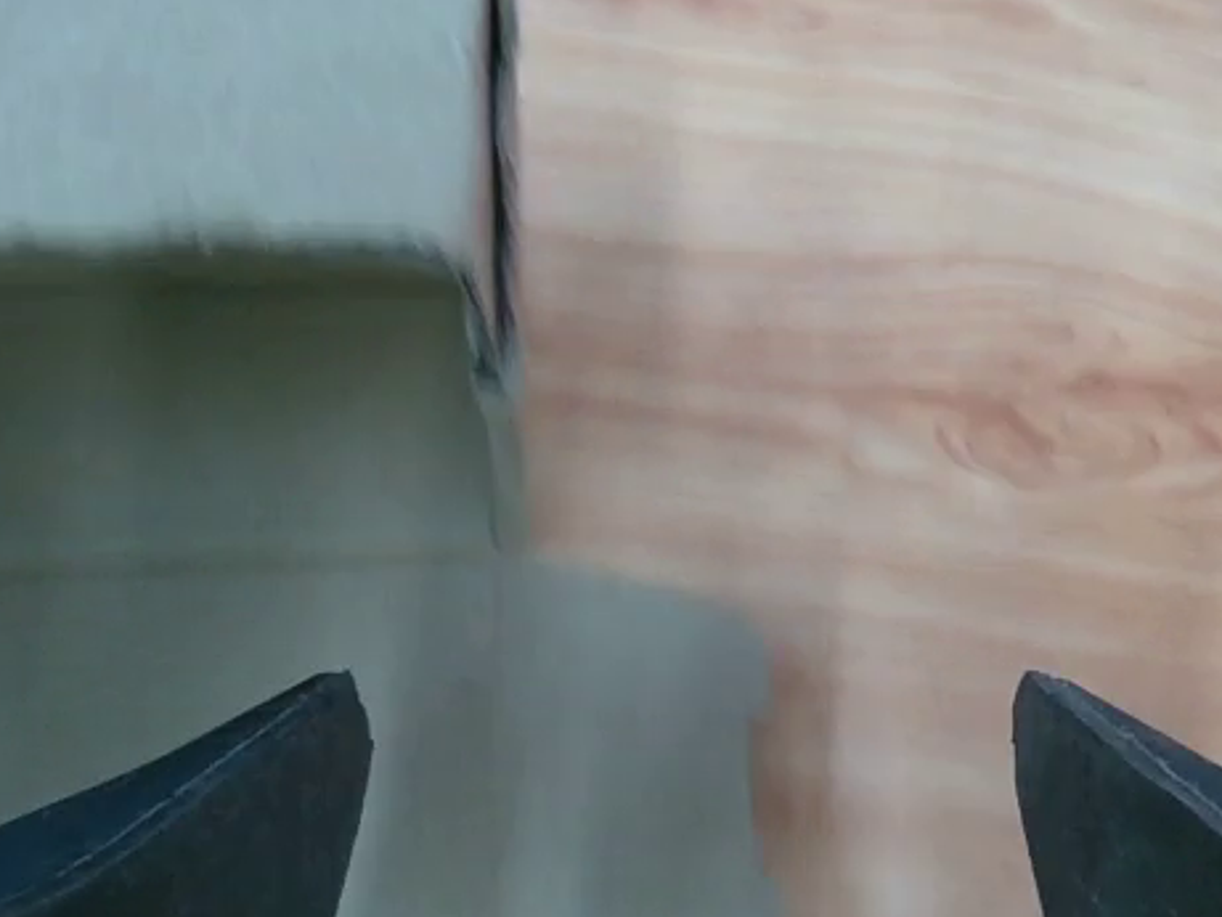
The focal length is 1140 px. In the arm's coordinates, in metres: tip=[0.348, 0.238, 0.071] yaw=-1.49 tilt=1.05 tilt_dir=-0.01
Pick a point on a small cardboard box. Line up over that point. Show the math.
Small cardboard box: at (49, 335)
Spot straight below the gripper: (614, 726)
Error right in the picture ≈ -0.101 m
Error up in the picture ≈ 0.068 m
Picture right, in the arm's axes = (cos(yaw), sin(yaw)) = (cos(-1.49), sin(-1.49)) = (0.081, -0.997)
Picture up, in the arm's axes = (-sin(yaw), cos(yaw)) = (0.997, 0.081)
Move = error right × picture right + error up × picture up = -0.101 × (0.081, -0.997) + 0.068 × (0.997, 0.081) = (0.060, 0.106) m
New position = tip + move = (0.348, 0.238) + (0.060, 0.106) = (0.408, 0.344) m
Length of the move = √(0.060² + 0.106²) = 0.122 m
Lined up already (within 0.02 m)? 0.122 ≥ 0.02, so no
